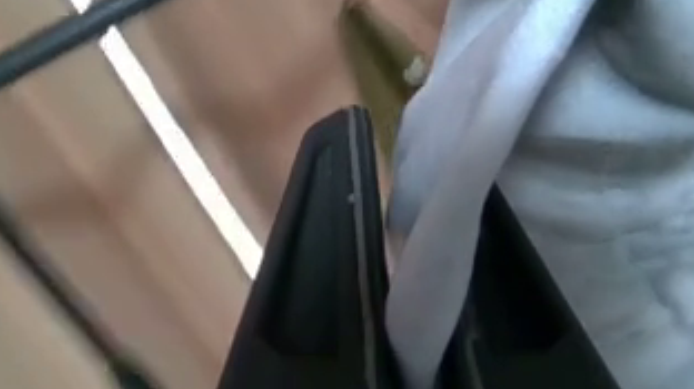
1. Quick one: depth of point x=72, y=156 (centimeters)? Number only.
73.4
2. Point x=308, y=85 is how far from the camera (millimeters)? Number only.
793
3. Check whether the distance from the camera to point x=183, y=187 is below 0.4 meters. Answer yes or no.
no
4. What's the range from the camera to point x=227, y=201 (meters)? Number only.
0.826
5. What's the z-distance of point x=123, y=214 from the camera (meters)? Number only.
0.789
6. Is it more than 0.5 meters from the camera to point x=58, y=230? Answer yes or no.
yes
